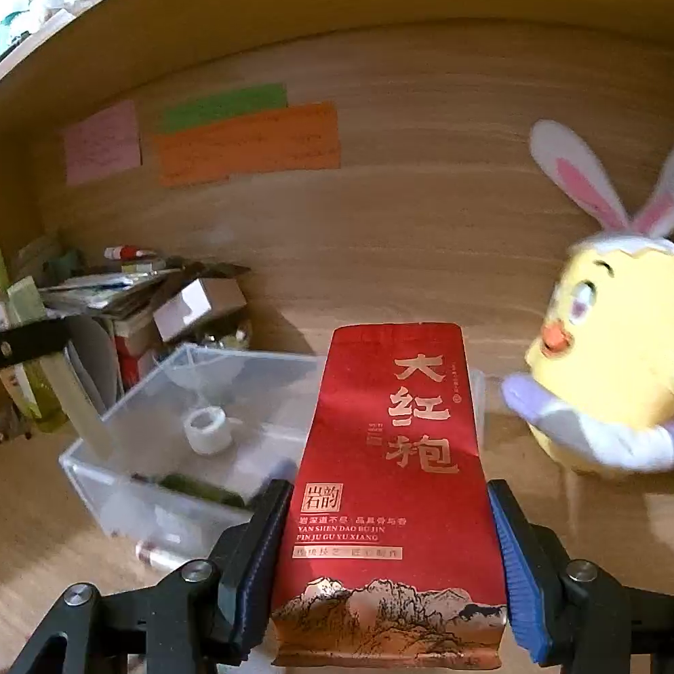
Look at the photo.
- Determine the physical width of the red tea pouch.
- About 0.052 m.
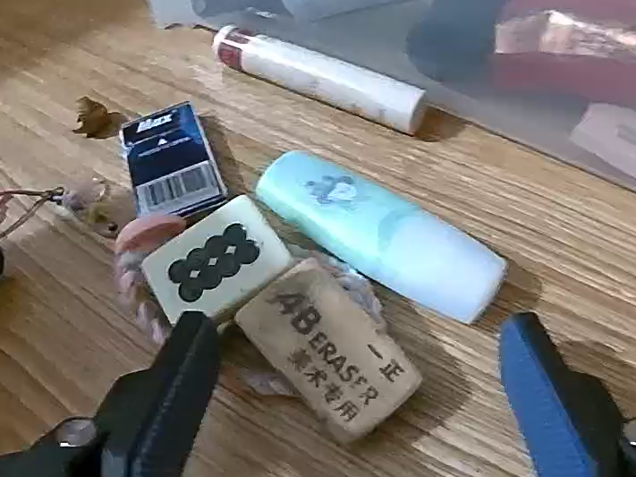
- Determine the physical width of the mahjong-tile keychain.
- About 0.035 m.
